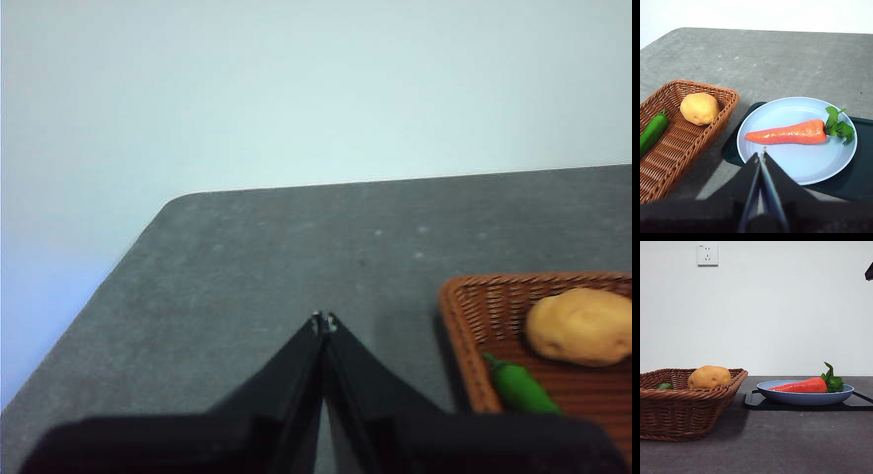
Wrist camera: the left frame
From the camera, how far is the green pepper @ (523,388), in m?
It's roughly 0.34 m from the lens.
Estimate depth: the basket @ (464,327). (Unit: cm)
Its depth is about 37 cm.
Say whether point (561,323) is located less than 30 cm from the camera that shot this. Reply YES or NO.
NO
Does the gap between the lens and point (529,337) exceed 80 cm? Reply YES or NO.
NO
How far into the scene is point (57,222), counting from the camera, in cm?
I'd say 83 cm.
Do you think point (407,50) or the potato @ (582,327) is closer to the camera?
The potato @ (582,327) is the nearer one.
